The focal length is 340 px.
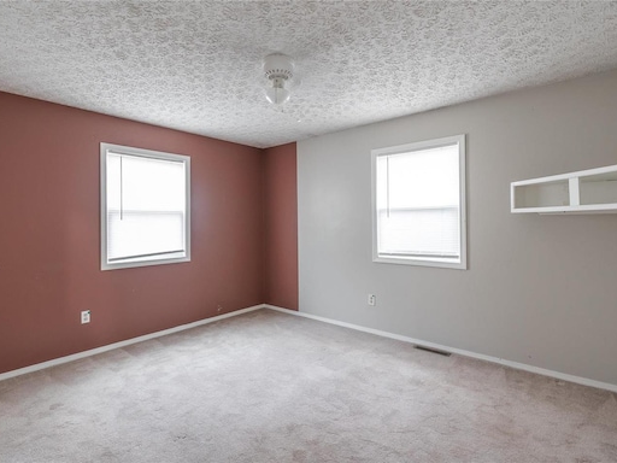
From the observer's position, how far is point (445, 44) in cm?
229

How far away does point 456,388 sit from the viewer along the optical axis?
9.06 feet

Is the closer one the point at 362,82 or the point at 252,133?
the point at 362,82

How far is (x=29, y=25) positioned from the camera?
1.95 meters

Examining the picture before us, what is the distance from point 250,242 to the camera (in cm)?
519

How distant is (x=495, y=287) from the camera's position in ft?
10.7

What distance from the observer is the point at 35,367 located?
3.03m

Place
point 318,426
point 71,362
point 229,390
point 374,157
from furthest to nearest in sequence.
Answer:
point 374,157, point 71,362, point 229,390, point 318,426

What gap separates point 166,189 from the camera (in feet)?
13.5

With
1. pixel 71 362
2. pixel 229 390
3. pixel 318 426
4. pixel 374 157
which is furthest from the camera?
pixel 374 157

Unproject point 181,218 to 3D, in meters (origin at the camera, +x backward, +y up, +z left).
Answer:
(-4.30, 0.16, 1.63)

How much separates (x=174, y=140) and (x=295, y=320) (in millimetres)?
2817

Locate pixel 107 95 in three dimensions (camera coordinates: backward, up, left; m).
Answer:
(-3.03, 1.23, 1.82)

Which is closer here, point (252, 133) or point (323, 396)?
point (323, 396)

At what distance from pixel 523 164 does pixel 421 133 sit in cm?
103

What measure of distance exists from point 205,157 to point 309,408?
337cm

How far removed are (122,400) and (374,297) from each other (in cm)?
274

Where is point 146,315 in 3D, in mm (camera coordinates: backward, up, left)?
(-3875, -968, 1877)

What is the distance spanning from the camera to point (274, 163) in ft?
17.1

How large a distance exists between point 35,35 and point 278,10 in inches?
60.6

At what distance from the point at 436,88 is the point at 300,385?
9.14 ft

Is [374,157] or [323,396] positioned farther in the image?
[374,157]

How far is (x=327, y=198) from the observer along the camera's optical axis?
4.57m
